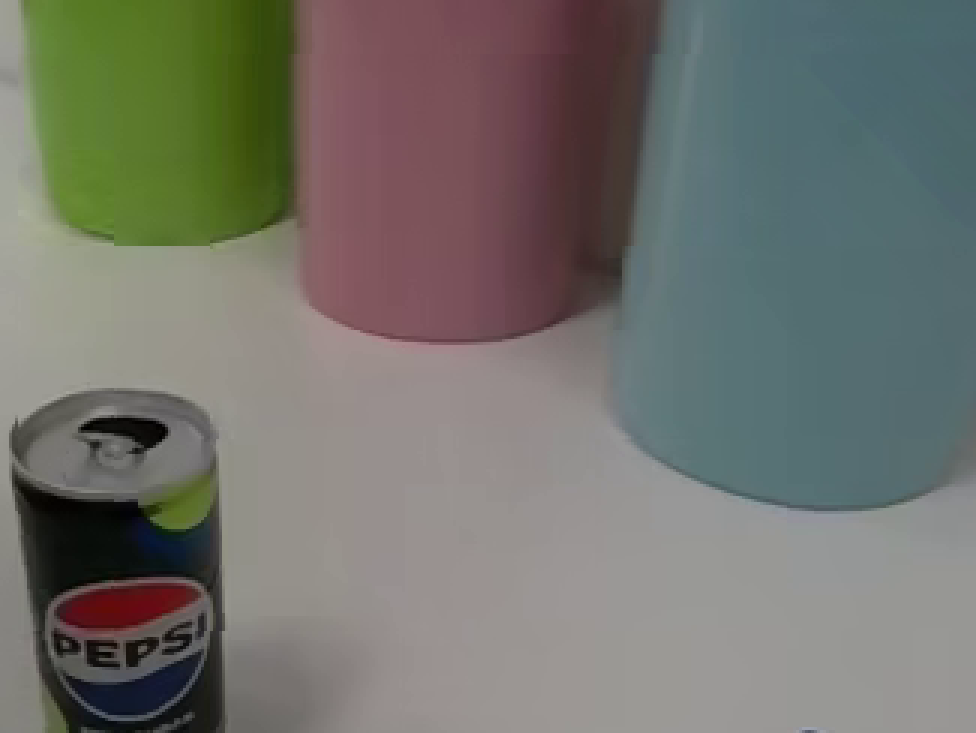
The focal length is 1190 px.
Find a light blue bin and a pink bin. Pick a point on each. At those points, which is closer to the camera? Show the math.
Light blue bin: pixel (851, 133), depth ~ 39.6 cm
Pink bin: pixel (451, 28), depth ~ 50.5 cm
Comparison: 39.6 < 50.5
Answer: light blue bin
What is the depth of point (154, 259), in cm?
66.2
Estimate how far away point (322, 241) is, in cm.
59.0
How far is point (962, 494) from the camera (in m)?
0.483
